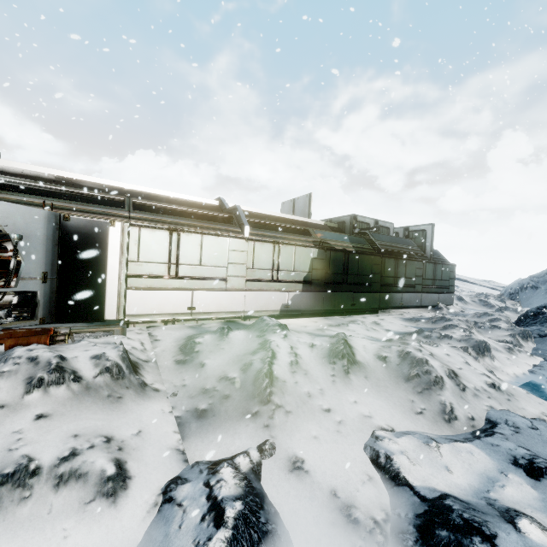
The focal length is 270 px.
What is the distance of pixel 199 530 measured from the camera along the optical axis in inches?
106

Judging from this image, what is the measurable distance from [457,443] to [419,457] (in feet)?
2.98

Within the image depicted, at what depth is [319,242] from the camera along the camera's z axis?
1174 cm

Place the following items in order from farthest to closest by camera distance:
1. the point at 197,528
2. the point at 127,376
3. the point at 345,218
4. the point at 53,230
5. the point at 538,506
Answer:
the point at 345,218 → the point at 53,230 → the point at 127,376 → the point at 538,506 → the point at 197,528

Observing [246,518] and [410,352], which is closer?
[246,518]

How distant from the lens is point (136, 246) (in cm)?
761

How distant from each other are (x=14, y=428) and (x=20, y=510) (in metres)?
1.04

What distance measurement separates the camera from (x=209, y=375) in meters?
5.44

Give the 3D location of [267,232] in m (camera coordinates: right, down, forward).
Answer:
(-0.21, -1.56, 10.50)

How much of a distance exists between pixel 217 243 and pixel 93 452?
6.39 m

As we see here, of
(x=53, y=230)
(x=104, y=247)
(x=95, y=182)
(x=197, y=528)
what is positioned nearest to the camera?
(x=197, y=528)

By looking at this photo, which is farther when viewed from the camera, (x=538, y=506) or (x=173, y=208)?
(x=173, y=208)

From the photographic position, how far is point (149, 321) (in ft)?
25.8

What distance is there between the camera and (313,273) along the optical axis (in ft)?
36.1

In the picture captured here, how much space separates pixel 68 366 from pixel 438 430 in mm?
6306

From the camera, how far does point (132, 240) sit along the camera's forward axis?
755 centimetres

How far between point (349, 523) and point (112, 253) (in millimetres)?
7608

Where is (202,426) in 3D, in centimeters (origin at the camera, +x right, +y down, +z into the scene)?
(-111, 242, 432)

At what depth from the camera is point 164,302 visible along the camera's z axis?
8.05m

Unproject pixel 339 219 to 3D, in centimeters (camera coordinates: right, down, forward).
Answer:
(380, -312, 1570)

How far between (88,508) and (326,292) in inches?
381

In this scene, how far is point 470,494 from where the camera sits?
341 centimetres

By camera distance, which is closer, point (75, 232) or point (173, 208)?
point (75, 232)
